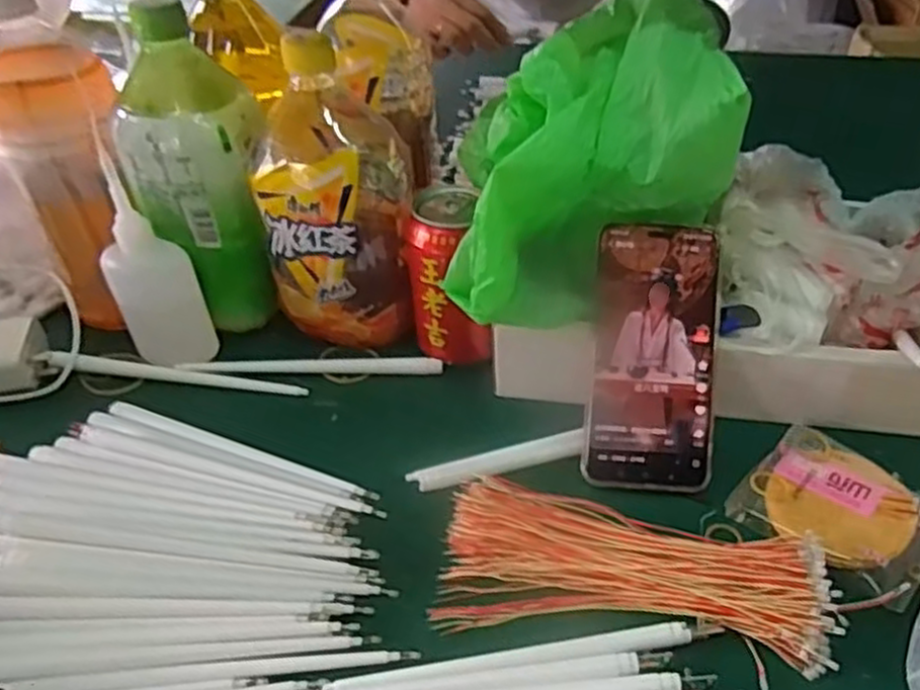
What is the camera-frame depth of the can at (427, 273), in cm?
53.1
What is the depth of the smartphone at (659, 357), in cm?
46.7
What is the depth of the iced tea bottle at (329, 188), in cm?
51.7
